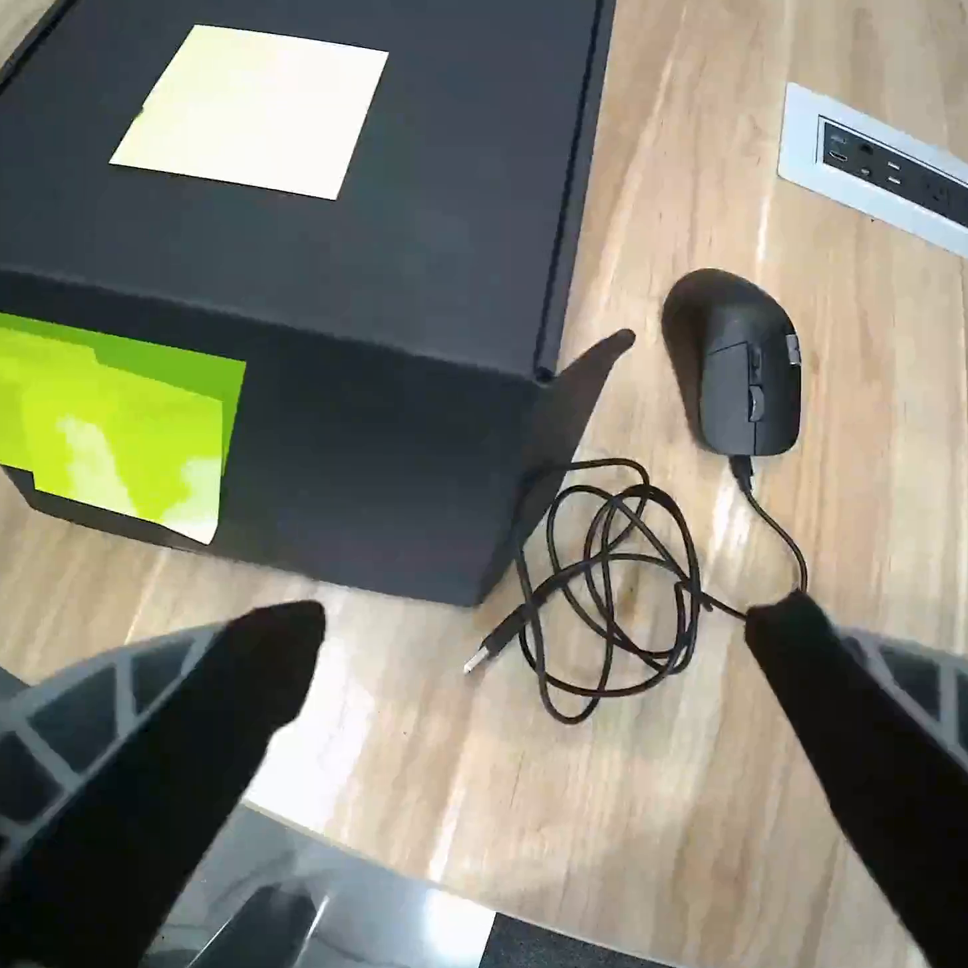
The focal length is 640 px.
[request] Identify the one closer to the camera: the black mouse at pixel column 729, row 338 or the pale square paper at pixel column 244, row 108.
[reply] pale square paper
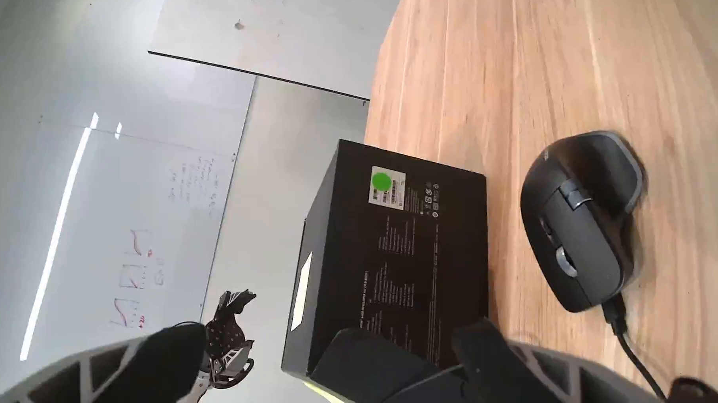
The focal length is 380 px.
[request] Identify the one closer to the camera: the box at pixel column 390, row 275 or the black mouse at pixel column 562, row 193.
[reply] black mouse
